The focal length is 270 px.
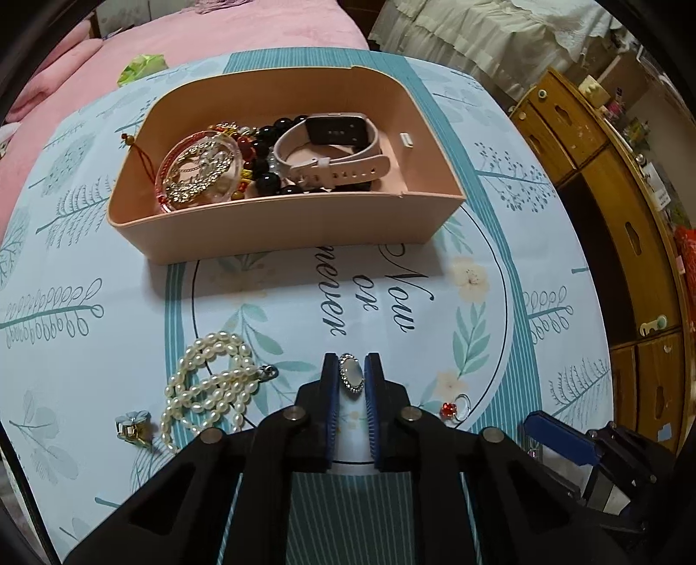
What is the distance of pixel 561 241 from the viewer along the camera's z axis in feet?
0.64

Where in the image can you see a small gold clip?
(132, 428)

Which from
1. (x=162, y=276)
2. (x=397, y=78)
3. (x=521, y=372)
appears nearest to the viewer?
(x=162, y=276)

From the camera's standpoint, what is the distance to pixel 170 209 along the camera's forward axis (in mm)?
126

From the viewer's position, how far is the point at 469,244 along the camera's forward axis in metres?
0.17

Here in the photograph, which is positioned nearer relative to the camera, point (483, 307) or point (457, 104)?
point (483, 307)

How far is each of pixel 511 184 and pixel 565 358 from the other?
16.3 centimetres

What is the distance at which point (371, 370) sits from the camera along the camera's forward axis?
10.9cm

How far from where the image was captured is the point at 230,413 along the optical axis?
113 mm

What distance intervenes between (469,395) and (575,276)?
175 millimetres

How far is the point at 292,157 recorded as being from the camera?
0.528 ft

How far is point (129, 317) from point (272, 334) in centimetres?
8.8

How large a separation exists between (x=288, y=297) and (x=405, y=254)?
72mm

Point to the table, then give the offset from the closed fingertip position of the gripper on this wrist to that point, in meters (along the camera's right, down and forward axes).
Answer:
[435, 339], offset (0.050, -0.010, 0.012)

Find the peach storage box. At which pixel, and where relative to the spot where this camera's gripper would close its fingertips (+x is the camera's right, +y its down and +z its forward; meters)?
(269, 226), offset (-0.035, -0.066, -0.014)

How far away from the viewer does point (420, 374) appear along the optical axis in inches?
5.33

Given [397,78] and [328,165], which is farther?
[397,78]

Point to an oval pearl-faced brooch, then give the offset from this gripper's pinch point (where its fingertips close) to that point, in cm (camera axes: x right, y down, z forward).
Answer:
(351, 373), offset (0.3, 0.3, -0.3)

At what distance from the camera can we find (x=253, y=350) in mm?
125

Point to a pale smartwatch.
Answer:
[335, 148]

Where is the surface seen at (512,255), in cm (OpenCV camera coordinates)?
(12.5, -3.0, 17.3)

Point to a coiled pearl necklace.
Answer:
(209,378)

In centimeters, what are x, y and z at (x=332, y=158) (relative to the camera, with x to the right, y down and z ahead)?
(-0.9, -9.3, 16.6)
